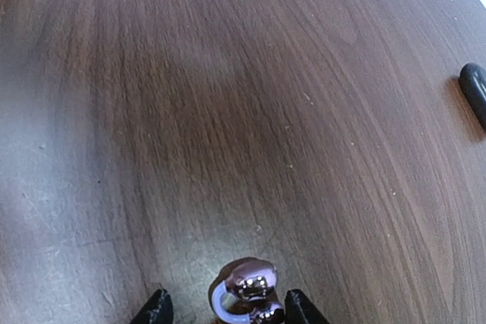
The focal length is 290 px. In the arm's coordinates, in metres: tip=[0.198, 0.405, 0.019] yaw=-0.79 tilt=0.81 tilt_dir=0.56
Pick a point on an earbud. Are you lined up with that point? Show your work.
Earbud: pixel (252, 281)
Where the gripper would land if lowered straight down: (227, 305)
Gap right in the picture ~ 0.008 m
Gap up in the picture ~ 0.009 m
Picture right, in the arm's axes = (cos(yaw), sin(yaw)) = (cos(-0.79), sin(-0.79)) = (0.704, -0.710)
Picture up, in the arm's axes = (-sin(yaw), cos(yaw)) = (0.710, 0.704)
Move = gap right * picture right + gap up * picture up = 0.008 * (0.704, -0.710) + 0.009 * (0.710, 0.704) = (0.012, 0.001) m
Target = tip + move = (0.198, 0.405) + (0.012, 0.001) = (0.210, 0.406) m
Distance to move = sqrt(0.012**2 + 0.001**2) = 0.012 m
Lined up (within 0.02 m)? 0.012 < 0.02, so yes
